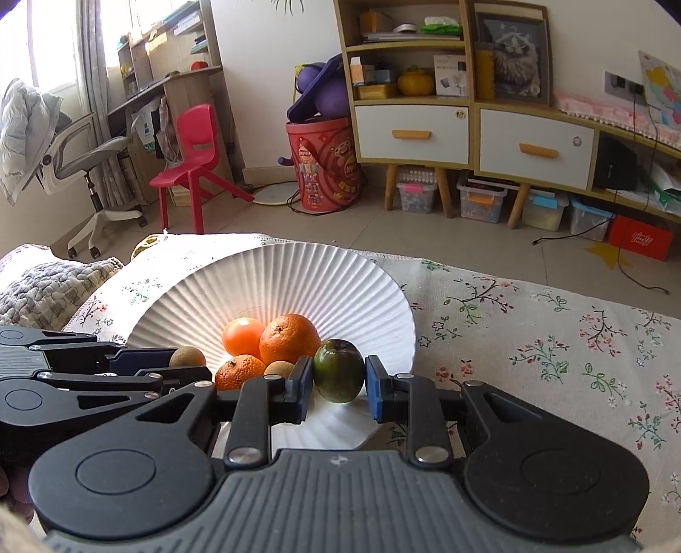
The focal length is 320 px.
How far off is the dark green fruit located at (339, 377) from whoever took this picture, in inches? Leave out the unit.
5.2

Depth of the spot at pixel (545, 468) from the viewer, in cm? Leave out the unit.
4.4

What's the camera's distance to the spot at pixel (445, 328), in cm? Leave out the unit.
23.2

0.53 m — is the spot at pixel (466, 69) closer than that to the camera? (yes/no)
No.

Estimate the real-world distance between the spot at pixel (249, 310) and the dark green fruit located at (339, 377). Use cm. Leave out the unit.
14.4

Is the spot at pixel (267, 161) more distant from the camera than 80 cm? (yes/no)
Yes.

